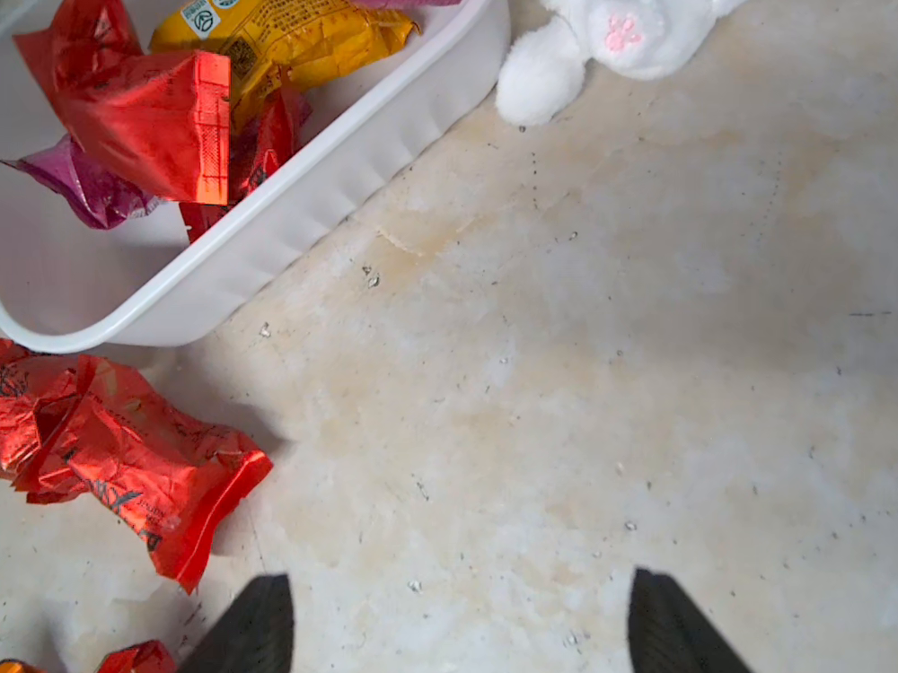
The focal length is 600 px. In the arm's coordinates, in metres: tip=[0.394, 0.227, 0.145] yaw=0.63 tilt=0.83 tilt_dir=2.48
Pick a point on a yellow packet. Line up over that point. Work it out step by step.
Yellow packet: pixel (273, 18)
Going straight down, the gripper lands at: (546, 543)
Offset right in the image ≈ -0.090 m
Offset up in the image ≈ 0.183 m
Image right, in the arm's axes = (cos(yaw), sin(yaw)) = (cos(0.63), sin(0.63)) = (0.808, 0.589)
Image up, in the arm's axes = (-sin(yaw), cos(yaw)) = (-0.589, 0.808)
Move = offset right × image right + offset up × image up = -0.090 × (0.808, 0.589) + 0.183 × (-0.589, 0.808) = (-0.181, 0.095) m
Goal = tip + move = (0.394, 0.227) + (-0.181, 0.095) = (0.213, 0.322) m
Length of the move = √((-0.181)² + 0.095²) = 0.204 m
Lined up before the move (within 0.02 m)? 0.204 ≥ 0.02, so no
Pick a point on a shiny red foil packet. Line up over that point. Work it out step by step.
Shiny red foil packet: pixel (69, 425)
Going straight down, the gripper lands at: (546, 543)
Offset right in the image ≈ -0.176 m
Offset up in the image ≈ 0.037 m
Image right, in the arm's axes = (cos(yaw), sin(yaw)) = (cos(0.63), sin(0.63)) = (0.808, 0.589)
Image up, in the arm's axes = (-sin(yaw), cos(yaw)) = (-0.589, 0.808)
Move = offset right × image right + offset up × image up = -0.176 × (0.808, 0.589) + 0.037 × (-0.589, 0.808) = (-0.164, -0.074) m
Goal = tip + move = (0.394, 0.227) + (-0.164, -0.074) = (0.230, 0.153) m
Length of the move = √((-0.164)² + (-0.074)²) = 0.180 m
Lined up before the move (within 0.02 m)? 0.180 ≥ 0.02, so no
